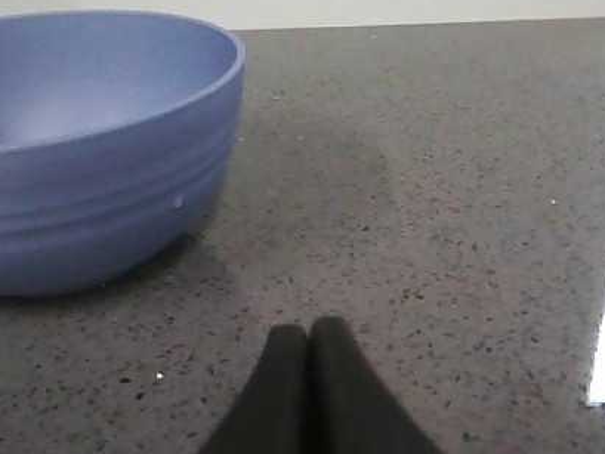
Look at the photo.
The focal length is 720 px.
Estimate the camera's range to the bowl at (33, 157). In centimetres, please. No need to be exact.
19 cm
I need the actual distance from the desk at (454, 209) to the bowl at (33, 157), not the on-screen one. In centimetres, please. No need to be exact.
18 cm
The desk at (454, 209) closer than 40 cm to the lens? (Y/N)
Y
